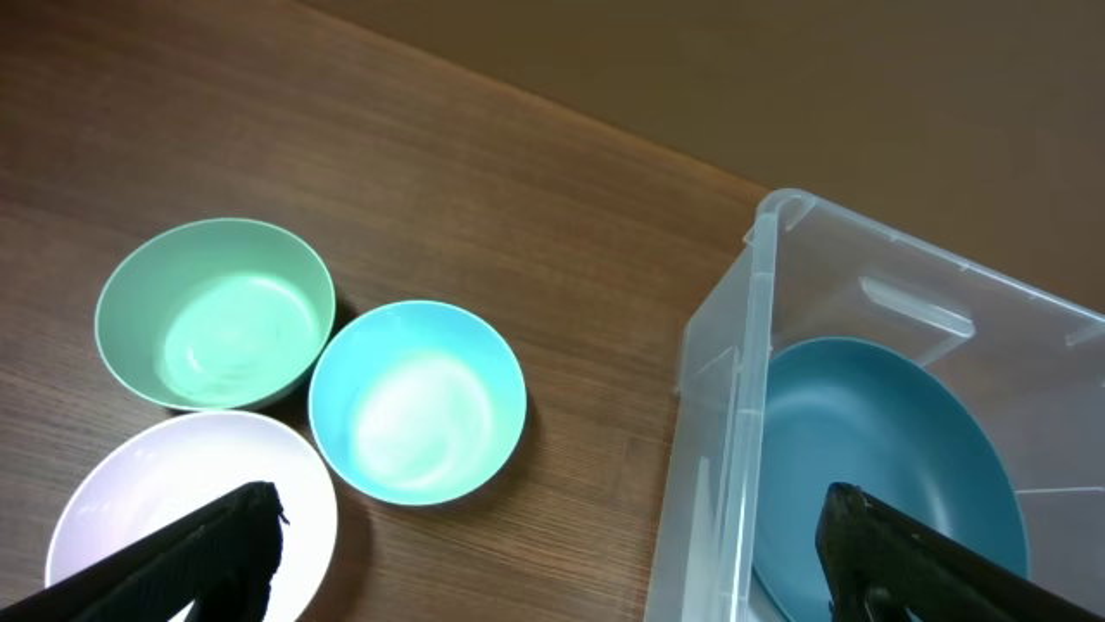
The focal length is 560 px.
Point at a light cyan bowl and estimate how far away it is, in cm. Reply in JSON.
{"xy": [420, 401], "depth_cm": 36.1}
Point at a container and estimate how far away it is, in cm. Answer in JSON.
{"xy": [726, 346], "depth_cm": 32.5}
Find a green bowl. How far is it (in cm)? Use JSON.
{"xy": [216, 311], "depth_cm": 35.6}
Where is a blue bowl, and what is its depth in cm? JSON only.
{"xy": [881, 467], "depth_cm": 39.3}
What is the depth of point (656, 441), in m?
0.392
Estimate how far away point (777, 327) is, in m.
0.430
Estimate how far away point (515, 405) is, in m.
0.341
